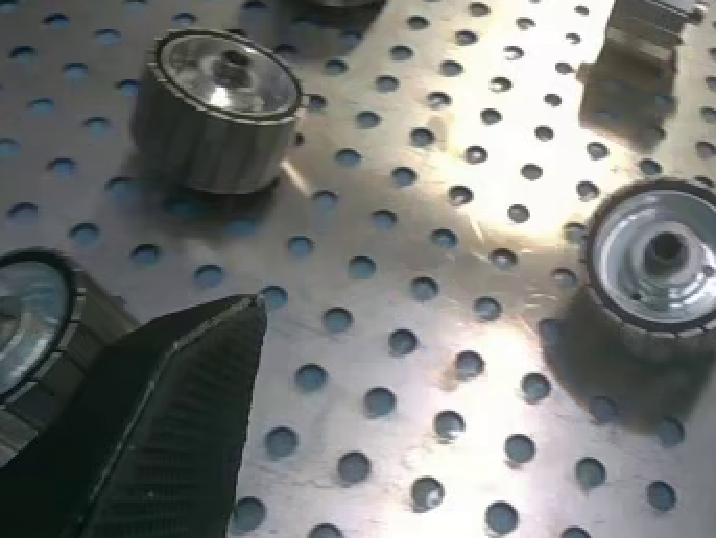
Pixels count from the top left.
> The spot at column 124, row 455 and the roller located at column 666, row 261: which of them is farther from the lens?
roller located at column 666, row 261
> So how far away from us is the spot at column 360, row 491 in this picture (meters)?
0.156
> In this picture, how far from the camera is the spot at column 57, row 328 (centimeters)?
14.3
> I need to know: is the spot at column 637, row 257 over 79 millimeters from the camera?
yes
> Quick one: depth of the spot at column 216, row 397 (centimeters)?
8.9
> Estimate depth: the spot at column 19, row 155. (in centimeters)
20.0
